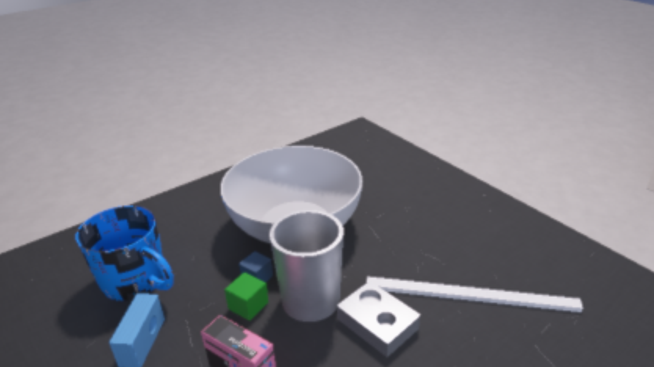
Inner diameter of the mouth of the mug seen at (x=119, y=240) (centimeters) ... 7.7
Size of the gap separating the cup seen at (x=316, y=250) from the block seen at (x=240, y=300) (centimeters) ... 1.3
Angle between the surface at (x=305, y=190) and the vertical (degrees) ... 49
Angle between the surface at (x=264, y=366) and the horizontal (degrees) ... 89
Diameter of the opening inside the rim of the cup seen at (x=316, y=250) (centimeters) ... 6.6
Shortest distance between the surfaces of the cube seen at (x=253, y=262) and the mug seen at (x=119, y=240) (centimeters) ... 7.2
